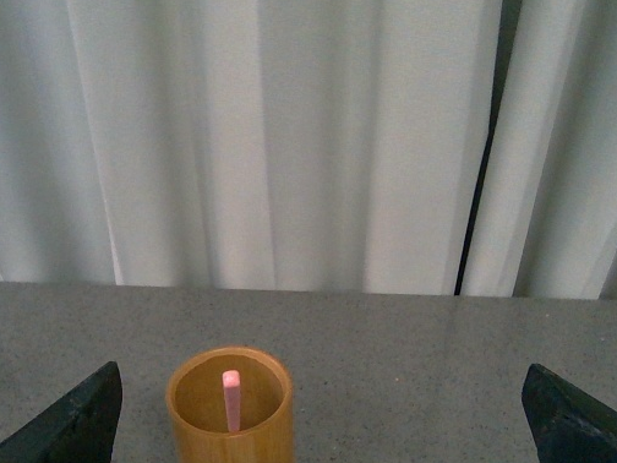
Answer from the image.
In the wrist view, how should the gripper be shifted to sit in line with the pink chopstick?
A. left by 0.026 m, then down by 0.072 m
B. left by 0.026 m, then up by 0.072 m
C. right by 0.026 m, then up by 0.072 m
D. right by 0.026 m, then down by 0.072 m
A.
